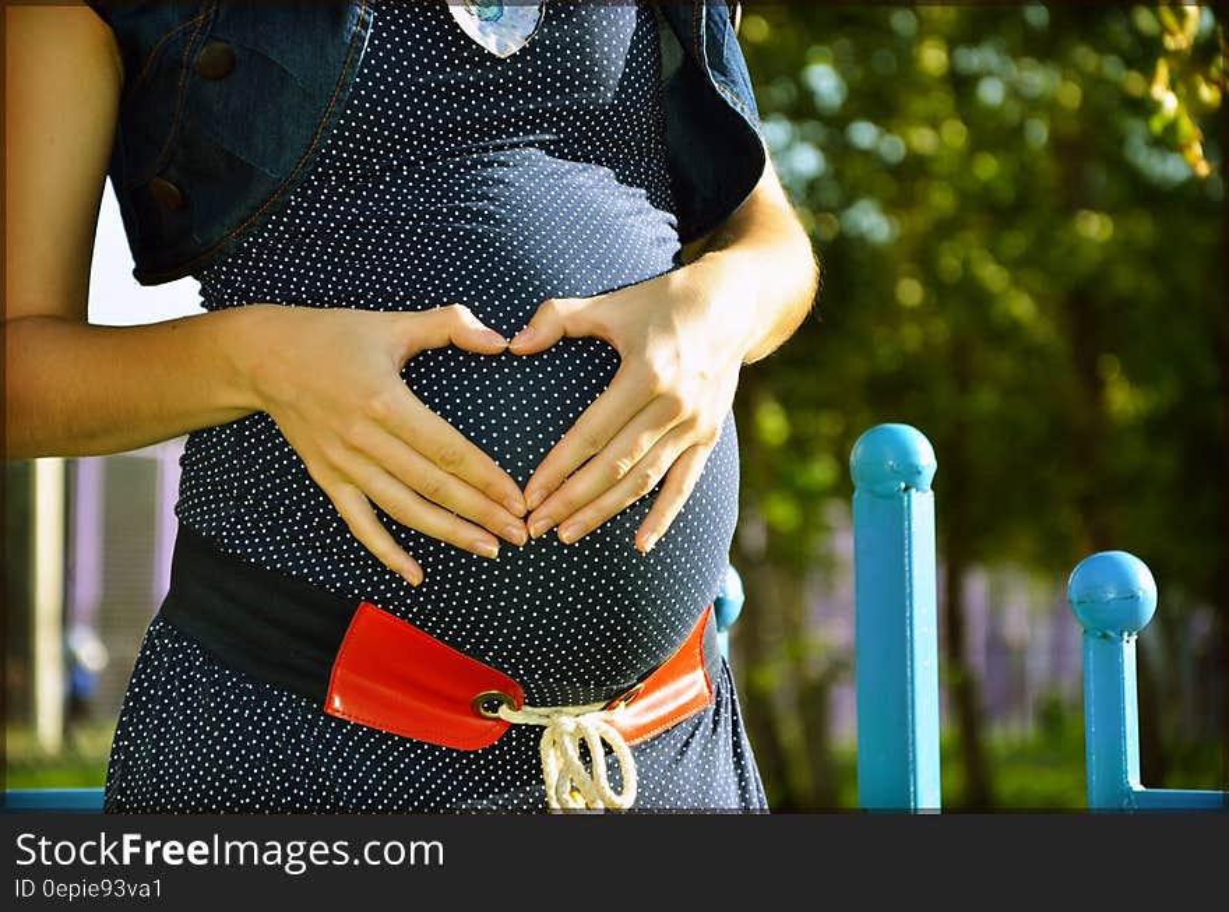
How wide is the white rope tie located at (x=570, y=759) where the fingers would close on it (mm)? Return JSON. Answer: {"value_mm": 66}
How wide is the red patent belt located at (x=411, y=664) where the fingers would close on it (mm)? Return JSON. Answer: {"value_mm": 61}
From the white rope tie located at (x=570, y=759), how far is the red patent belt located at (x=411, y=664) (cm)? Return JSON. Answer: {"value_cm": 11.4}
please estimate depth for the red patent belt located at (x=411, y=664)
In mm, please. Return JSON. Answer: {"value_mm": 1306}
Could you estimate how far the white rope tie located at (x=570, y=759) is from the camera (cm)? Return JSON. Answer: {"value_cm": 133.5}
